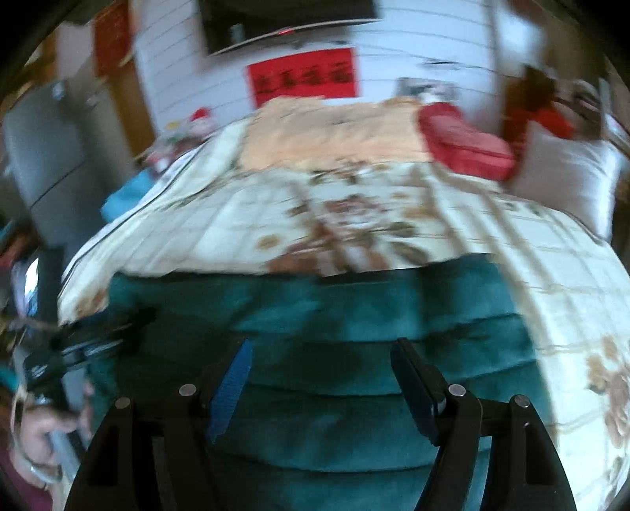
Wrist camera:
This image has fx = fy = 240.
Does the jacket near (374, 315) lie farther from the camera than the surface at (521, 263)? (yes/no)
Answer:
no
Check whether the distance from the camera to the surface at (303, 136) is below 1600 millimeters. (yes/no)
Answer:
yes
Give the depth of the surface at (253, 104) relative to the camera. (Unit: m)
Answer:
0.880
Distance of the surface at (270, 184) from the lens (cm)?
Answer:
56.4
